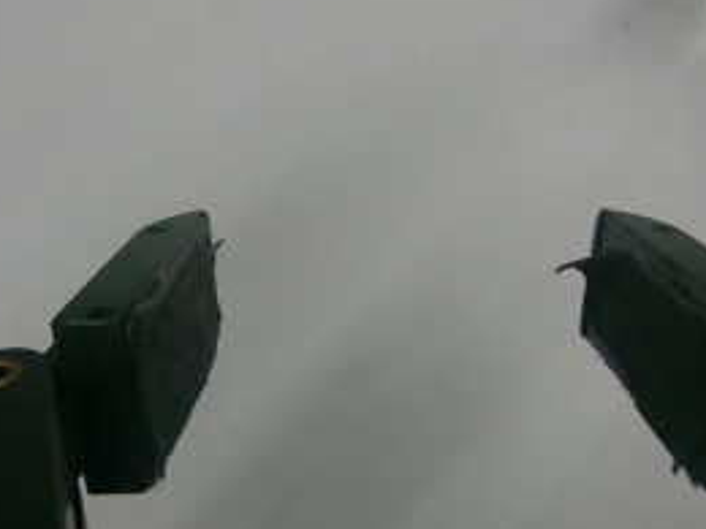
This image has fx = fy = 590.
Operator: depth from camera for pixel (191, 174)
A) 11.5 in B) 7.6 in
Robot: B)
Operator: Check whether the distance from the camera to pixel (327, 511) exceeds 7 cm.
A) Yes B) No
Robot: A)
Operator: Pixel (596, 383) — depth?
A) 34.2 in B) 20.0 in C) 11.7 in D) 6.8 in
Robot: D)
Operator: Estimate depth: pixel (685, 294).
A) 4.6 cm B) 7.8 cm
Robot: B)
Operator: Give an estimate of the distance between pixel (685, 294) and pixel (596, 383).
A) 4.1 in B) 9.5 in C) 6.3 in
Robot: A)
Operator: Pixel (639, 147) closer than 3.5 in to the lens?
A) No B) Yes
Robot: A)
